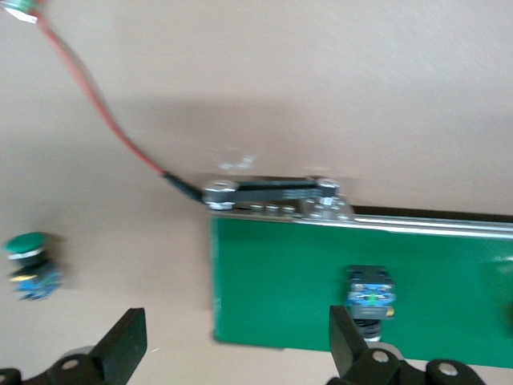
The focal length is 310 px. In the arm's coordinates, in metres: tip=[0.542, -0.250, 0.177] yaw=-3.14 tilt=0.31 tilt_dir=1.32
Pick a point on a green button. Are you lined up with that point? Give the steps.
Green button: at (27, 242)
Spot straight below the gripper: (257, 214)
Error right in the image ≈ -0.281 m
Error up in the image ≈ -0.066 m
Image right, in the arm's axes = (cos(yaw), sin(yaw)) = (cos(-3.14), sin(-3.14)) = (-1.000, -0.002)
Image up, in the arm's axes = (-sin(yaw), cos(yaw)) = (0.002, -1.000)
Move = error right × image right + error up × image up = -0.281 × (-1.000, -0.002) + (-0.066) × (0.002, -1.000) = (0.281, 0.067) m
Goal = tip + move = (0.542, -0.250) + (0.281, 0.067) = (0.823, -0.183) m
Distance to move = √(0.281² + 0.067²) = 0.289 m
Lined up (within 0.02 m)? 0.289 ≥ 0.02, so no
